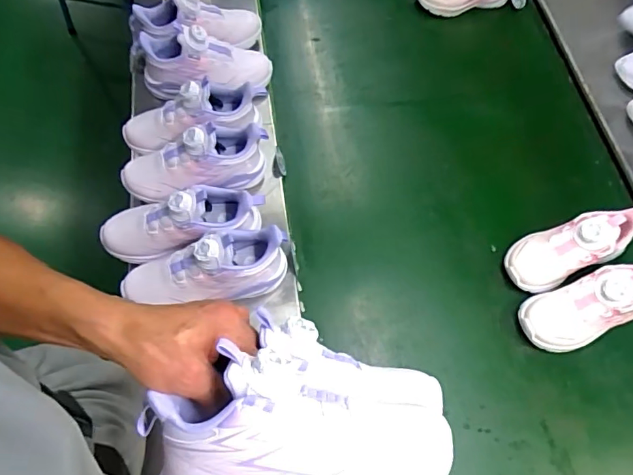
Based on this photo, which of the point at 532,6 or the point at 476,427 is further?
the point at 532,6

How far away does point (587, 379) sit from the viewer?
27.07 inches

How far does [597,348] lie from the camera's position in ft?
2.294

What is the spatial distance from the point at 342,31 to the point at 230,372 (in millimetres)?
869

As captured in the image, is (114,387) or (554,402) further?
(554,402)

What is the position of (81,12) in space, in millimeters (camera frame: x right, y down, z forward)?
(-1014, -969, 2037)

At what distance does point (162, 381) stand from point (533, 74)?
2.968ft

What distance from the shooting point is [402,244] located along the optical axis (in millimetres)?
788

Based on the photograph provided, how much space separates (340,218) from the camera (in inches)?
31.87

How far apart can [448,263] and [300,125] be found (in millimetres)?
369

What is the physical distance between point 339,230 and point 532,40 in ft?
1.861

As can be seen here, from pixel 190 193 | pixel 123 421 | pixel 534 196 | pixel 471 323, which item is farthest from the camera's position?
pixel 534 196

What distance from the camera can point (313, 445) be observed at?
0.317m

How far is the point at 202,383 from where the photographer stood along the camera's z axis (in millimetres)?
342

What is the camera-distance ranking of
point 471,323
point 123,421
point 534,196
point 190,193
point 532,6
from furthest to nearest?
point 532,6
point 534,196
point 471,323
point 190,193
point 123,421

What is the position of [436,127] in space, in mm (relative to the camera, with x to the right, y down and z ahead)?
(217, -200, 883)

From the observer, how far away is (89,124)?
7.498 ft

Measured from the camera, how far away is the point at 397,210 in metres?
0.815

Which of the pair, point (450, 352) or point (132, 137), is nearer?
point (450, 352)

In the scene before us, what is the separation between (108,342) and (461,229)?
1.936 ft

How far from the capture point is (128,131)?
77.8 centimetres

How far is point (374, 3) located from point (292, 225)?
535mm

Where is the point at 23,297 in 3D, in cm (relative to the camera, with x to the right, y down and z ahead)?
(-21.7, 4.5, 35.2)
